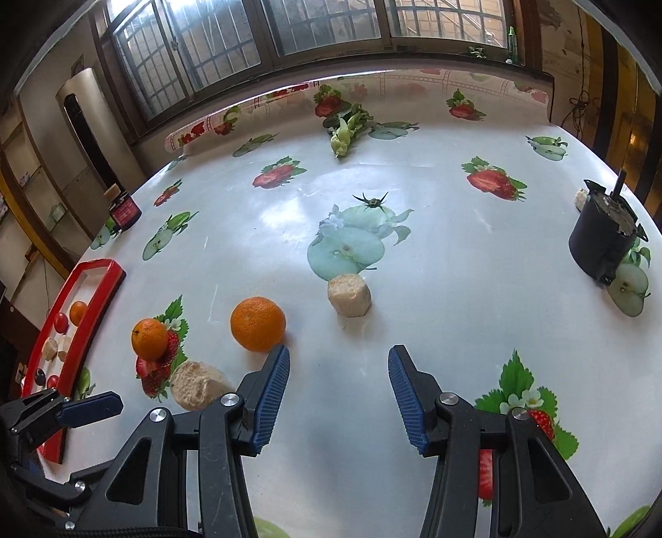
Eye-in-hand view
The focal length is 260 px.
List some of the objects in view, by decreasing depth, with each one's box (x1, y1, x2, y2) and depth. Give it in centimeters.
- orange fruit: [131, 318, 168, 362]; 15.6 cm
- beige foam chunk: [328, 274, 371, 317]; 15.2 cm
- orange fruit: [230, 297, 286, 352]; 14.2 cm
- beige foam chunk: [170, 360, 235, 411]; 12.2 cm

